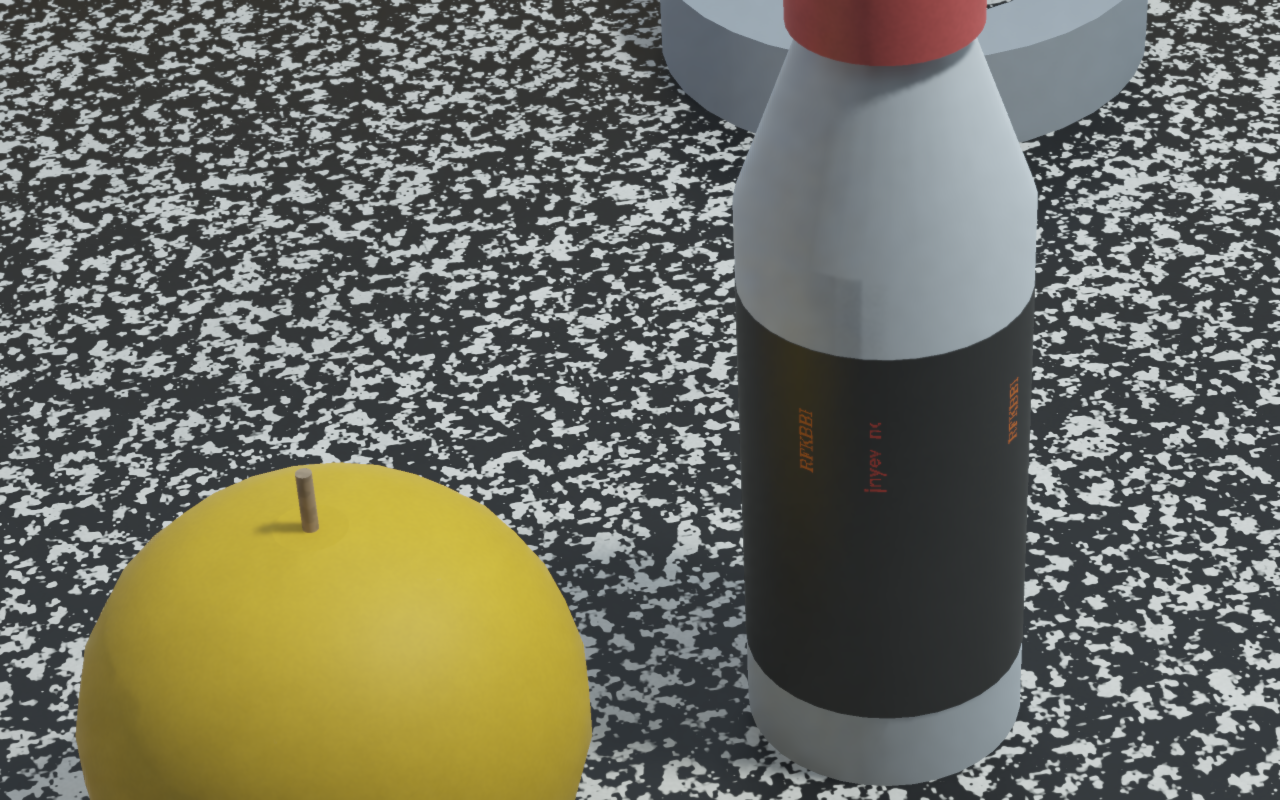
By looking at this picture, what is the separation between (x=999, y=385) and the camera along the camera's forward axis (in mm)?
473

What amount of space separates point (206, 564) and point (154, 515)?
131 millimetres

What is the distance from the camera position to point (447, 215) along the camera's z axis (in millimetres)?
665

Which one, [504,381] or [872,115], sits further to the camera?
[504,381]

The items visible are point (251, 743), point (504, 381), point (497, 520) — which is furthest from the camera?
point (504, 381)

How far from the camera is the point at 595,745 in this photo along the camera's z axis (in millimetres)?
524

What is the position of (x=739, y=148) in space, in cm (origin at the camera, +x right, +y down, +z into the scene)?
(2.2, -5.6, 68.2)

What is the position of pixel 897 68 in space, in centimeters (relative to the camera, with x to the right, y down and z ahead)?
(3.7, -4.8, 44.5)

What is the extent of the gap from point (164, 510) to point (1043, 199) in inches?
8.00

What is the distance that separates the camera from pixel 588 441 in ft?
1.95

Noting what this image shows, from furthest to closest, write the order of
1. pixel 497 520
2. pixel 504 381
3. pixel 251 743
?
pixel 504 381
pixel 497 520
pixel 251 743

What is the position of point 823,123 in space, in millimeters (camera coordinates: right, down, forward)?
(27, -41, 450)

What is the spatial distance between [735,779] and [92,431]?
164mm

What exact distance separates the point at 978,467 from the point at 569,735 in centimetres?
7.7

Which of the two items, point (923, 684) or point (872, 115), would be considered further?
point (923, 684)

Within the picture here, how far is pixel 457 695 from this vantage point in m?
0.44

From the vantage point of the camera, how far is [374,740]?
17.29 inches

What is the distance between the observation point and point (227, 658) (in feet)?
1.45

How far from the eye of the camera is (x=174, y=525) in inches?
18.48

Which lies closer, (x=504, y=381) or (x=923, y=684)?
(x=923, y=684)

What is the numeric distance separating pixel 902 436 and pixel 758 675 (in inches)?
2.59

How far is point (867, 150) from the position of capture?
44.9 centimetres

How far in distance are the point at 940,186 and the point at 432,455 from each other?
0.17 m
